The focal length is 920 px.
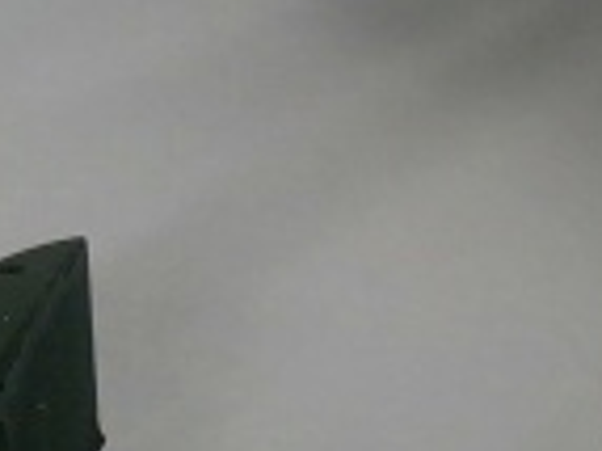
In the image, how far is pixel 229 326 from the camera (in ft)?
0.575

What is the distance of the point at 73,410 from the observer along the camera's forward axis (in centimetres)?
9.4

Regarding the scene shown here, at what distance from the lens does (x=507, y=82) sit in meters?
0.248

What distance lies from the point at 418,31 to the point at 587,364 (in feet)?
0.311

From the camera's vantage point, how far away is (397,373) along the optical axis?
0.186m

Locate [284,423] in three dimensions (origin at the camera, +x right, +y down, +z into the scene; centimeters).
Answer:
(-0.3, 3.7, 17.0)

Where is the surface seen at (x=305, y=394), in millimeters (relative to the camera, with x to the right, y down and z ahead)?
(1, 33, 175)

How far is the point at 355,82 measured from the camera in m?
0.223

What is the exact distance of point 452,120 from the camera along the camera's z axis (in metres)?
0.231

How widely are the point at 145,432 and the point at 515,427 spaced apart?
81 millimetres

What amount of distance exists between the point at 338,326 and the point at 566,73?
118 mm

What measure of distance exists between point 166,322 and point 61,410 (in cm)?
8.1

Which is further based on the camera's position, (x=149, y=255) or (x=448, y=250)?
(x=448, y=250)

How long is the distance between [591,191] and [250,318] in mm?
109

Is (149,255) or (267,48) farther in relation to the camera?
(267,48)

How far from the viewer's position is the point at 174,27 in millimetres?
207

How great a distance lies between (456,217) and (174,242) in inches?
2.80

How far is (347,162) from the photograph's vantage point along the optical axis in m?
0.209

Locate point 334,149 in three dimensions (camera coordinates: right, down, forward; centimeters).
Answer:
(0.7, -1.7, 21.0)

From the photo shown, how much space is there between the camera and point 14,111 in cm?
17.9
